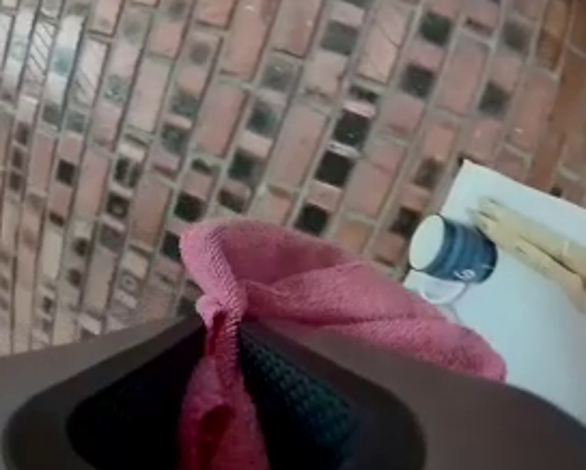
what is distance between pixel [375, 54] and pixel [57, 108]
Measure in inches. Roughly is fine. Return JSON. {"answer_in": 21}
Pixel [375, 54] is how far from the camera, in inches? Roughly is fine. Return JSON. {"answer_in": 16}
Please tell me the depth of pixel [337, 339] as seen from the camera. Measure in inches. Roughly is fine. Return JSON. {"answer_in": 4}
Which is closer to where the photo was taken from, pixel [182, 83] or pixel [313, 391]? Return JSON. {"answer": "pixel [313, 391]"}
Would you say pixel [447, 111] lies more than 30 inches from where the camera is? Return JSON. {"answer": false}
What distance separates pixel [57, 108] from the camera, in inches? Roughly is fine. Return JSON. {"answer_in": 17}
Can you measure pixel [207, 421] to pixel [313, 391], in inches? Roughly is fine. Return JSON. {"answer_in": 2}
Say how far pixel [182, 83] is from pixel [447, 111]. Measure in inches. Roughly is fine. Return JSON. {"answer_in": 15}
